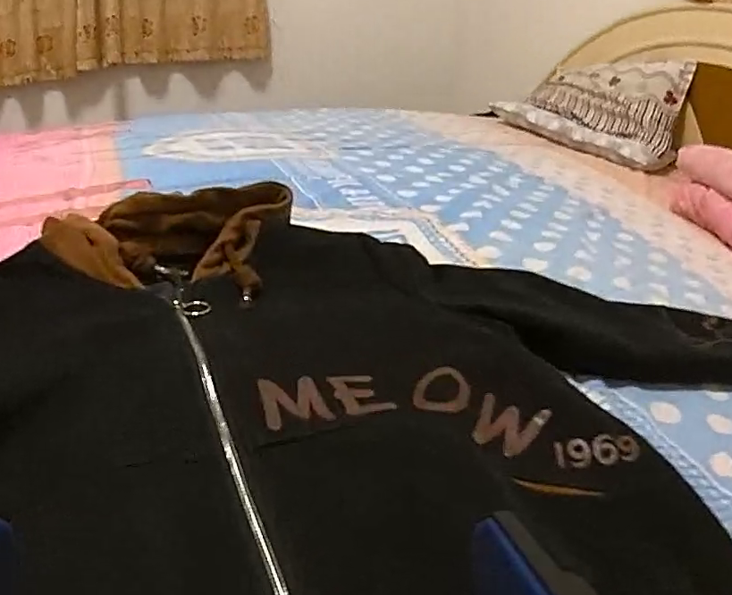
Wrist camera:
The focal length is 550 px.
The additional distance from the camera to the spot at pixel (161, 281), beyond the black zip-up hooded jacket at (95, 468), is 7.4 inches.
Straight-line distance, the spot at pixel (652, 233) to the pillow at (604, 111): 28.6 inches.
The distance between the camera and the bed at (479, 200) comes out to 30.0 inches.
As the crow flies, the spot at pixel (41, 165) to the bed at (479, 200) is 28.1 inches.
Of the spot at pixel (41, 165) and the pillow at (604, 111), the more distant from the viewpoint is the pillow at (604, 111).
